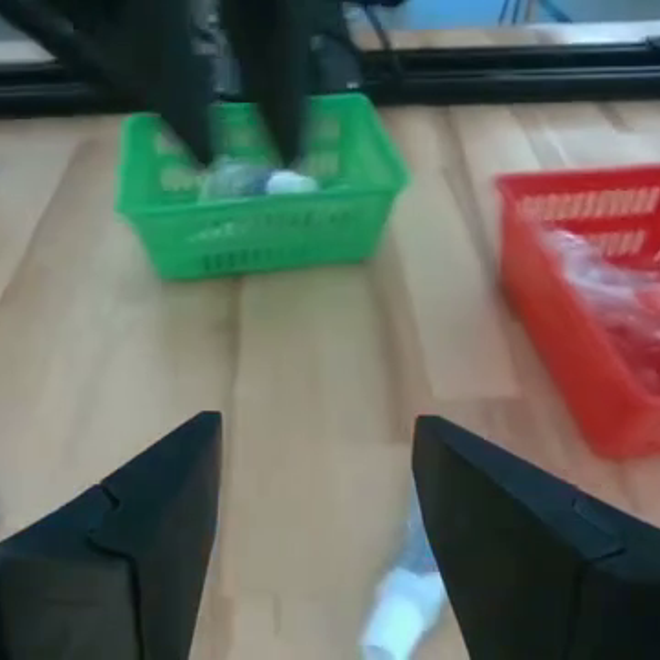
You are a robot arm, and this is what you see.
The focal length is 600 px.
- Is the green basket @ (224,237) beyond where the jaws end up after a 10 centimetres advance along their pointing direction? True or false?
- True
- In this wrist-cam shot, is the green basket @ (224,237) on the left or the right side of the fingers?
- Left
